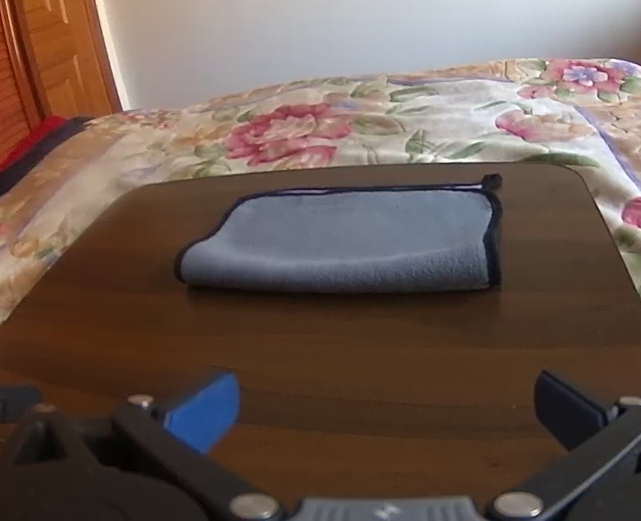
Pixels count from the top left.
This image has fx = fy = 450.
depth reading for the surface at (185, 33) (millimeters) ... 1758
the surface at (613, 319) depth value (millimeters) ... 293
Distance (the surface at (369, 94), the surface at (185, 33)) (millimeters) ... 1280
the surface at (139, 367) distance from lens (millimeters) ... 352
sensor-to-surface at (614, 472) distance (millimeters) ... 58
